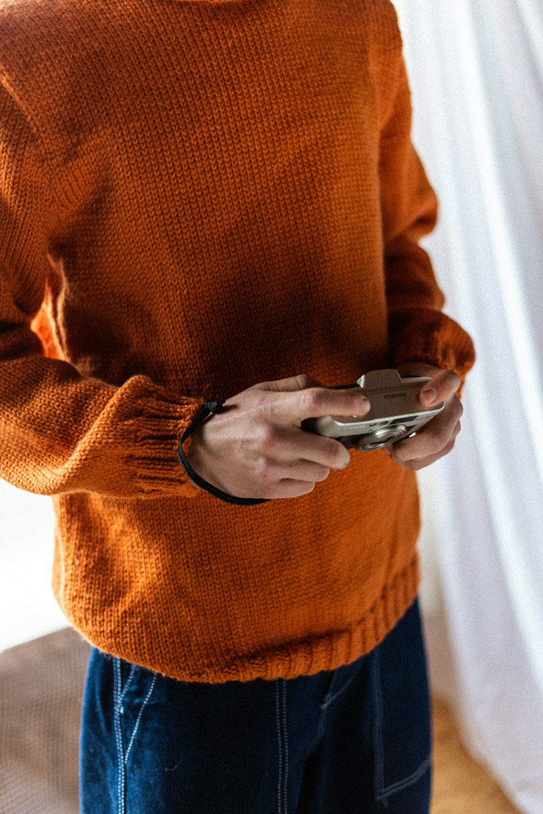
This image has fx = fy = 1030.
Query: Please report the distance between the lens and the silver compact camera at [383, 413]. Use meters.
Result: Close to 0.885 meters.
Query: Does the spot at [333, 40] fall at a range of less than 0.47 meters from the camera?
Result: no
